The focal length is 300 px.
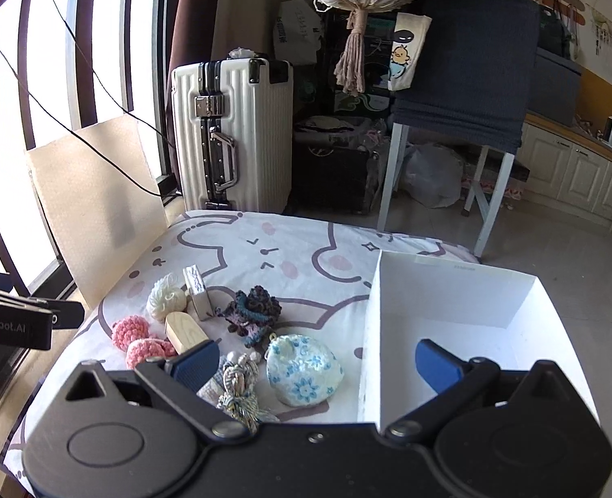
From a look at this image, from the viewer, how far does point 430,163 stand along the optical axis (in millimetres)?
1148

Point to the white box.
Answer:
[455, 310]

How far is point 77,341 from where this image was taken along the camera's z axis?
0.385 m

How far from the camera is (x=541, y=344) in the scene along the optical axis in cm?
31.7

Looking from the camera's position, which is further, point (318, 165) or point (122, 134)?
point (318, 165)

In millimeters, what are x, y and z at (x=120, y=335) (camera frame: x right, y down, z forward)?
(-262, 116, 353)

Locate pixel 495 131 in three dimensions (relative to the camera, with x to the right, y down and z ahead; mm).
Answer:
(503, -326, 650)

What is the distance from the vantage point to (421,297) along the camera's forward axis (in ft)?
1.395

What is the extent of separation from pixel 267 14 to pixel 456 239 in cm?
109.4

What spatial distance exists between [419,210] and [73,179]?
1.163m

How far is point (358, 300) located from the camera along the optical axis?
0.486 metres

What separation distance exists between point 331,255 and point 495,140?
22.18 inches

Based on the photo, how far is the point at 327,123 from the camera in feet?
3.882

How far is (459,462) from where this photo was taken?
39 millimetres

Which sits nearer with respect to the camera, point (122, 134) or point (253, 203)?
point (122, 134)

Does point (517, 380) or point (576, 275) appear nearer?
point (517, 380)

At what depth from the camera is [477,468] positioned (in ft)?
0.119

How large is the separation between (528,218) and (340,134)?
1.045m
